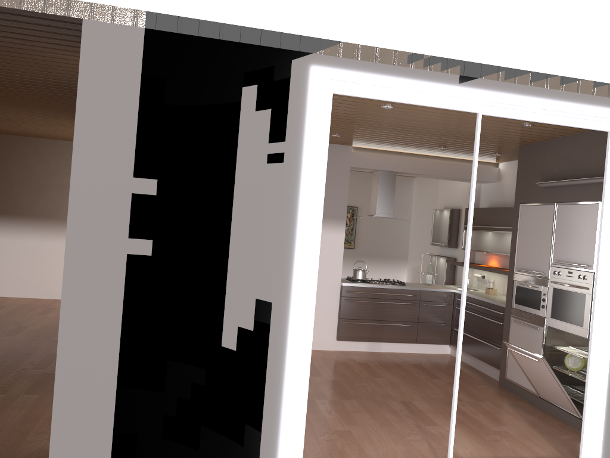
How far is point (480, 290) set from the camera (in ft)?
24.4

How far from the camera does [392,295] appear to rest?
7.02 metres

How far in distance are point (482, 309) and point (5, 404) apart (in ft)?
16.8

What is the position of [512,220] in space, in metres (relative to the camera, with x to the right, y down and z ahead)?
(2.53, -0.10, 6.44)

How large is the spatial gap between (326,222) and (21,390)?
12.7ft

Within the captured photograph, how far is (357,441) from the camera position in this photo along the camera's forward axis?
4063 millimetres

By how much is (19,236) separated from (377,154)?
6.14m

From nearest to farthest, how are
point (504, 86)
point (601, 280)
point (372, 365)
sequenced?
point (504, 86), point (601, 280), point (372, 365)

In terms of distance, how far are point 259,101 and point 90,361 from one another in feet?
6.05

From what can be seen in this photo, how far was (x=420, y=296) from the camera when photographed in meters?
7.11

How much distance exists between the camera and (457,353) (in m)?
3.60

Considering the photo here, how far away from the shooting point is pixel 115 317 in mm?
3106

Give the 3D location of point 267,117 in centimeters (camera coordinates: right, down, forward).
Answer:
(-23, -69, 325)

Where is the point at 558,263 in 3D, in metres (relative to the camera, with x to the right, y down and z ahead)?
(2.47, 0.33, 5.16)

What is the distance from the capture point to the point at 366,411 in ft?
15.6

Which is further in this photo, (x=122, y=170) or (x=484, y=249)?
(x=484, y=249)

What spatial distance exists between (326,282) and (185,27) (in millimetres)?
4346

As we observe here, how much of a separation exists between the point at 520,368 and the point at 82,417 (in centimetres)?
440

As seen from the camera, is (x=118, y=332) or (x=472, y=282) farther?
(x=472, y=282)

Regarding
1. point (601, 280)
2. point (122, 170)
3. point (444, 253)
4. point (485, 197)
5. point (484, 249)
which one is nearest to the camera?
point (122, 170)

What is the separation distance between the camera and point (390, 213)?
23.5 feet

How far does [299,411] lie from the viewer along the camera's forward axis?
3.37 meters

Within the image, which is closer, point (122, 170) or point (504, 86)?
point (122, 170)
